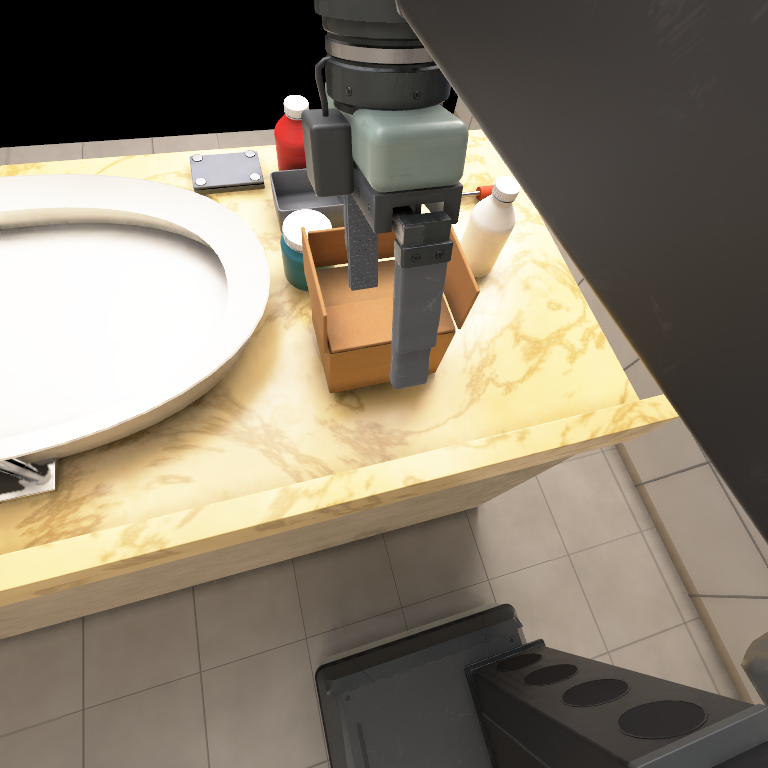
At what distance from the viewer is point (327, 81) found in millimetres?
216

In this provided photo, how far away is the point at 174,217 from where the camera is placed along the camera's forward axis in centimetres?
71.9

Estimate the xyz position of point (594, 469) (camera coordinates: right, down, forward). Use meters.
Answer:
(0.790, 0.321, 1.630)

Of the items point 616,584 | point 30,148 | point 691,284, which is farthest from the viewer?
point 30,148

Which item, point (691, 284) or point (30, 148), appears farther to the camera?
point (30, 148)

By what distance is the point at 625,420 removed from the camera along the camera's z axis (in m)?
0.655

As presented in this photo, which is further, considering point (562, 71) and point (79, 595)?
point (79, 595)

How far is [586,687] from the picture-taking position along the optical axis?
29.80 inches

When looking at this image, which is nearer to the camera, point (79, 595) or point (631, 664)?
point (79, 595)

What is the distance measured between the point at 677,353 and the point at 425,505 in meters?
0.996

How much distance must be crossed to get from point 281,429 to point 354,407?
0.116 m

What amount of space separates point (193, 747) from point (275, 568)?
47.2 centimetres

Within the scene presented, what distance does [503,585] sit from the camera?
4.662ft

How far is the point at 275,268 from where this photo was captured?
77.6 centimetres

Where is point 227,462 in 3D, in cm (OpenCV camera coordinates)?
(-22.5, 11.3, 62.4)

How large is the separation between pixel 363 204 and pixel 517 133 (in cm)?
14.1

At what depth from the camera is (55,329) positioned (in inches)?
26.21

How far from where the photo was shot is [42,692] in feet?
3.842

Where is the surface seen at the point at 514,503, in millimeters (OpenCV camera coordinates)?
(462, 424, 1540)

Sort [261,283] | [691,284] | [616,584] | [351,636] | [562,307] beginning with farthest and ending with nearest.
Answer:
[616,584]
[351,636]
[562,307]
[261,283]
[691,284]

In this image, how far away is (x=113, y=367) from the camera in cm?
65.1

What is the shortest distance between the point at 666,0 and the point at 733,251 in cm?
3.8

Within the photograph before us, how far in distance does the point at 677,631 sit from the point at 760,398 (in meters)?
1.819
